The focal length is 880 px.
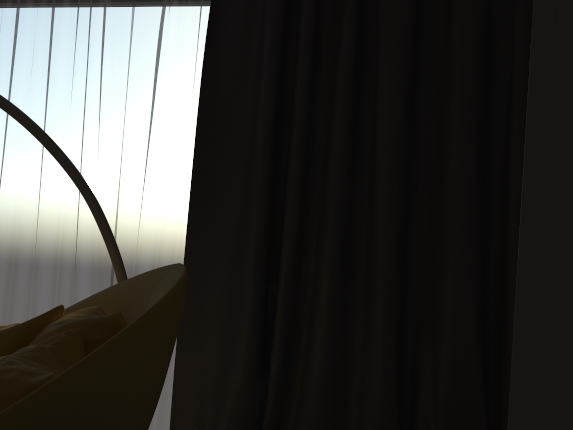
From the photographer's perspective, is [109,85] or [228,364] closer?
[228,364]

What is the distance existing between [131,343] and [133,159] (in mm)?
2722

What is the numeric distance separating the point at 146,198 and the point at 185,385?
1059 mm

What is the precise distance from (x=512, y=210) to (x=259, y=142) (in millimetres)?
1209

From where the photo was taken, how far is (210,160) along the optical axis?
14.1 feet

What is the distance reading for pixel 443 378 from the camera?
12.9 ft

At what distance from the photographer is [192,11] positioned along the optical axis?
481cm

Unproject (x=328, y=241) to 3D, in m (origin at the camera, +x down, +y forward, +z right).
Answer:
(0.12, 4.09, 0.20)

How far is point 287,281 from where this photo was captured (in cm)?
412

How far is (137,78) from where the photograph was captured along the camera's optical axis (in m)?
4.82

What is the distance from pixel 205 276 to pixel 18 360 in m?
2.02

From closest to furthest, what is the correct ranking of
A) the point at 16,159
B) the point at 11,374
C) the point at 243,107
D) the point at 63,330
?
the point at 11,374, the point at 63,330, the point at 243,107, the point at 16,159

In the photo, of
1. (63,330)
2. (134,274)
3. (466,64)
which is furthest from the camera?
(134,274)

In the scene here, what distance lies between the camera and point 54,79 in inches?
194

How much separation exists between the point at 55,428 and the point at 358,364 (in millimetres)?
2289

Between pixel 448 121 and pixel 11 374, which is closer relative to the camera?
pixel 11 374

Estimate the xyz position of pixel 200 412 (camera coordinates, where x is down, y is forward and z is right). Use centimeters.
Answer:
(94, 416, -41)

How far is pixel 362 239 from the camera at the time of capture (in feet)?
13.6

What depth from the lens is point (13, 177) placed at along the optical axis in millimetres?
4971

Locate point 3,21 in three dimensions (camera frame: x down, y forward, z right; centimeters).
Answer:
(-109, 506, -159)

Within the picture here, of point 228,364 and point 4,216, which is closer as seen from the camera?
point 228,364

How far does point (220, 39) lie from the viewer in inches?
171

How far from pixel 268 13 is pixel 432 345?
1740 mm
